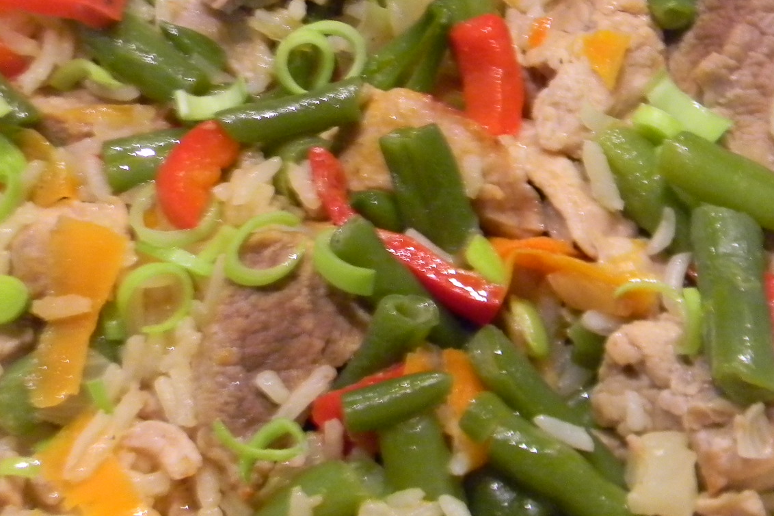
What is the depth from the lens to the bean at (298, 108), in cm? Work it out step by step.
Opposite edges: (217, 122), (361, 90)
Real span across the view ≈ 2.5 cm
Apparent span = sqrt((361 - 217)^2 + (122 - 90)^2) = 148 px
Focal length ≈ 1450 px
Depth = focal length * real span / apparent span = 1450 * 2.5 / 148 = 24.5 cm
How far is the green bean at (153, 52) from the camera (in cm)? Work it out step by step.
Opposite edges: (81, 32), (209, 86)
Real span across the view ≈ 2.7 cm
Apparent span = sqrt((209 - 81)^2 + (86 - 32)^2) = 139 px
Depth = focal length * real span / apparent span = 1450 * 2.7 / 139 = 28.2 cm
